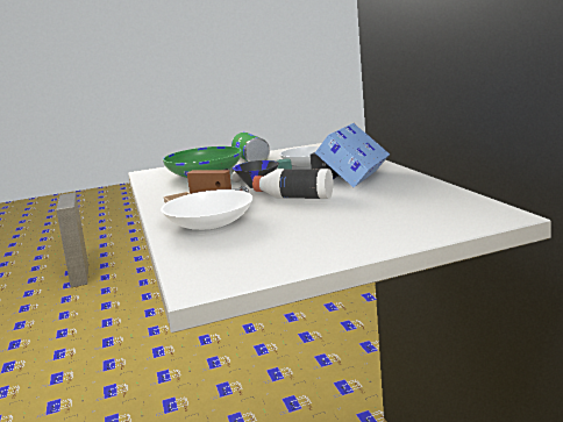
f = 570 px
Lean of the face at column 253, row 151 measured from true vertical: 0°
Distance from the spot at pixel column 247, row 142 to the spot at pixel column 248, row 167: 0.17m
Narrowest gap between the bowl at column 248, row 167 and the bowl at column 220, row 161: 0.07m
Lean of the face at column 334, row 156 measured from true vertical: 0°
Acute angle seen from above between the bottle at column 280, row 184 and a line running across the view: 21°
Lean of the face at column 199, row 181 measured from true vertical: 0°
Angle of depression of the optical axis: 17°
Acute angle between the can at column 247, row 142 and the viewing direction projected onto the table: 19°
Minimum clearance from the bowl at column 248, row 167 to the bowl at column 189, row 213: 0.11m
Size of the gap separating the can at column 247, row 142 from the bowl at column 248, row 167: 0.15m
